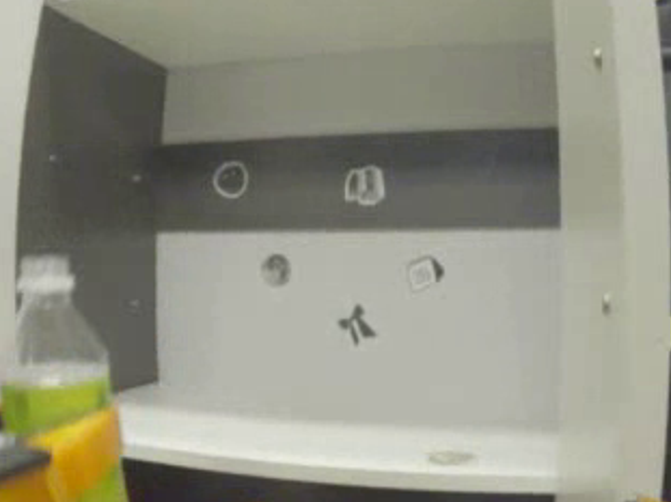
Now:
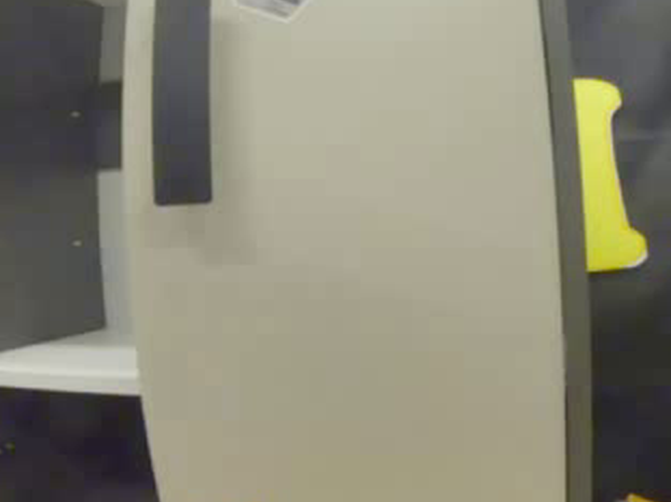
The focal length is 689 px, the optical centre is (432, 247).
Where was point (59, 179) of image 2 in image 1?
[119, 242]
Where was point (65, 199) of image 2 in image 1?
[124, 261]
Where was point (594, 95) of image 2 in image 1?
hidden
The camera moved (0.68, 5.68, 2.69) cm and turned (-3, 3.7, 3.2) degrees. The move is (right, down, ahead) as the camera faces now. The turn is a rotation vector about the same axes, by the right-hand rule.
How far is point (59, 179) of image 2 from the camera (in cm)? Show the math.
Match in image 1: (119, 242)
Lens distortion: too large to triangulate
Depth by eye ≈ 65.8 cm
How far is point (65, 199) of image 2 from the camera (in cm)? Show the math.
Match in image 1: (124, 261)
Lens distortion: too large to triangulate
Depth by eye ≈ 67.4 cm
